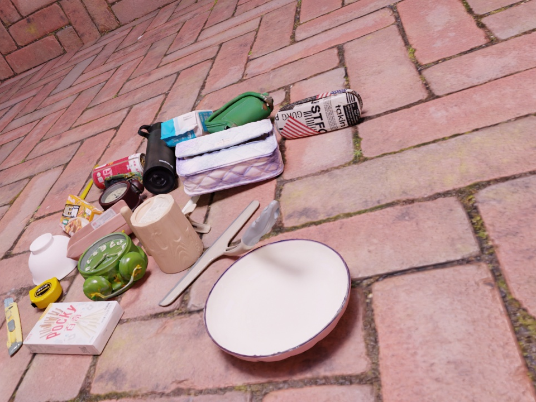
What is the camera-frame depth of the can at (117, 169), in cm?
118.3
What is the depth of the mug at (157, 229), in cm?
84.5
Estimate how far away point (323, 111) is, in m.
0.93
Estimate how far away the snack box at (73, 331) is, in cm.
81.4
